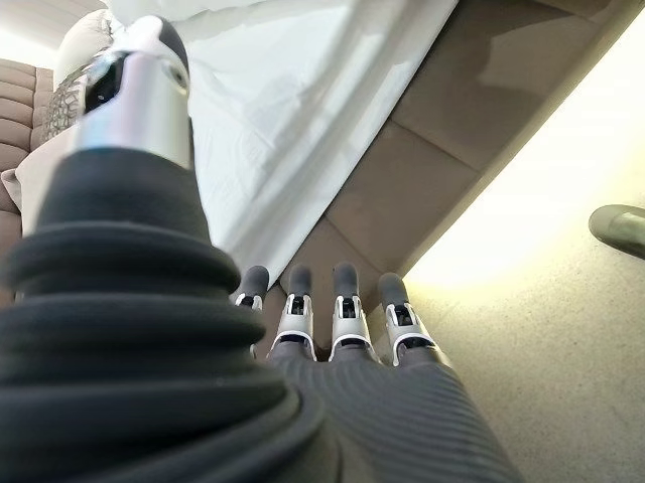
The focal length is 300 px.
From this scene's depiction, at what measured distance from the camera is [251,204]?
20.43 inches

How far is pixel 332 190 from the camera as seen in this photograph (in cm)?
54.8

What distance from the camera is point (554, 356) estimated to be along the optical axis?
48.6 centimetres

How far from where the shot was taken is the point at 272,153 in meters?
0.474

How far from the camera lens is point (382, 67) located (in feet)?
1.440

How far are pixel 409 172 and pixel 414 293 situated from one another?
0.286 meters

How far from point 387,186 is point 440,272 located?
0.239 meters

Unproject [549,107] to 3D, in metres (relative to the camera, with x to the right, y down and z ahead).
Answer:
(0.318, -0.172, 0.368)

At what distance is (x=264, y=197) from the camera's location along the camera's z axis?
0.517m

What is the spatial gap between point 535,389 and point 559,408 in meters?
0.039

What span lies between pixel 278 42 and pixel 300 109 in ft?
0.349

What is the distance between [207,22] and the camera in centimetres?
56.8

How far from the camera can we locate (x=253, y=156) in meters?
0.488

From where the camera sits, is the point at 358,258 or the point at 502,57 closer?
the point at 502,57

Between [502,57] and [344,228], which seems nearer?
[502,57]

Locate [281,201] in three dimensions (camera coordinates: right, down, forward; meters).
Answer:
(-0.023, -0.078, 0.536)

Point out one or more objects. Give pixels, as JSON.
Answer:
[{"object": "patterned pillow", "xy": [81, 81]}]
